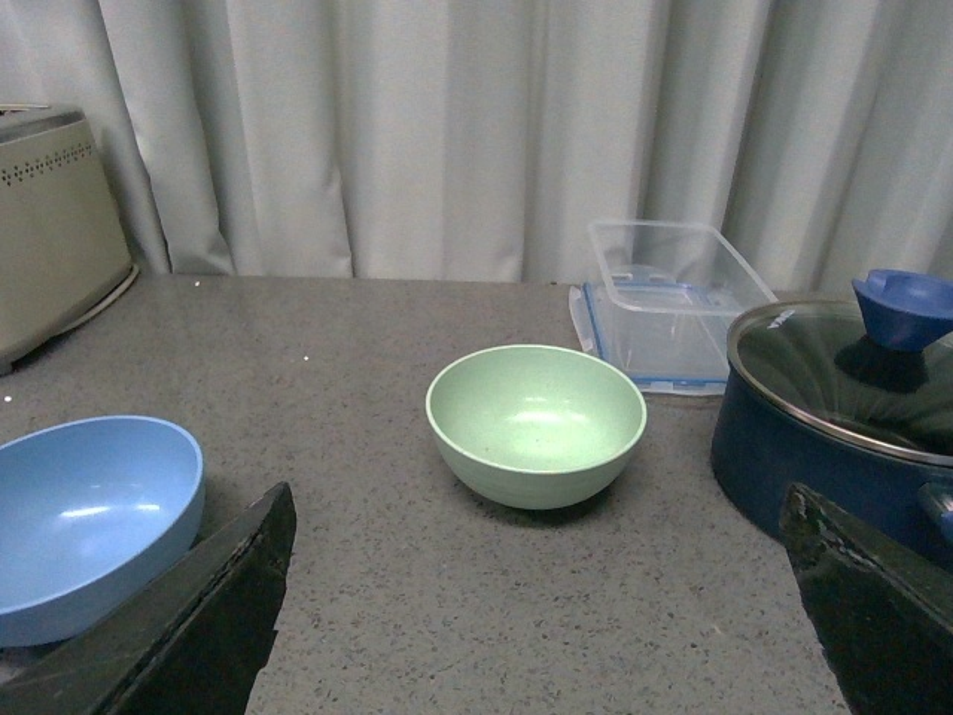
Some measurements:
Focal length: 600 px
Could you work out how far sideways the hand must move to line up with the pale mint-green round plastic bowl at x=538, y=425 in centimeters?
Answer: Something like 3.6 centimeters right.
Along the gripper's pointing direction, how far is the fingertip plane from the pale mint-green round plastic bowl in centimeters?
Answer: 27.8 centimeters or so.
